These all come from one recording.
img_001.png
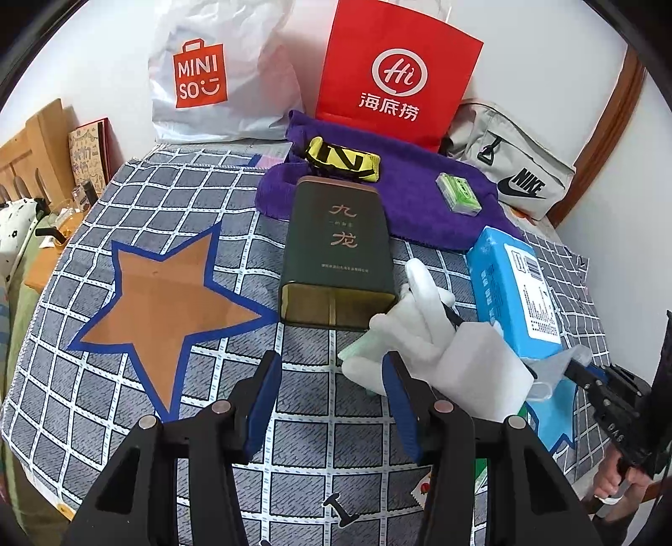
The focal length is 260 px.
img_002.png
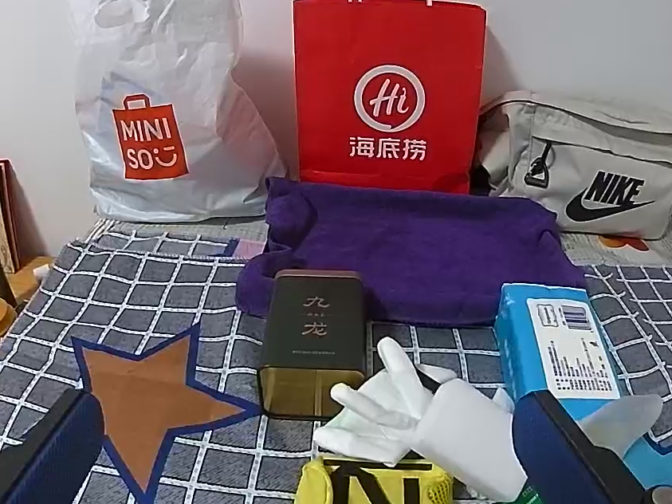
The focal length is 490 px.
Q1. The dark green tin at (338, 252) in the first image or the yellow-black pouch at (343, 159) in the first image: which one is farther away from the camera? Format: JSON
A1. {"value": "yellow-black pouch"}

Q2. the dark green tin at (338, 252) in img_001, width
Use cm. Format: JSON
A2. {"value_cm": 7.5}

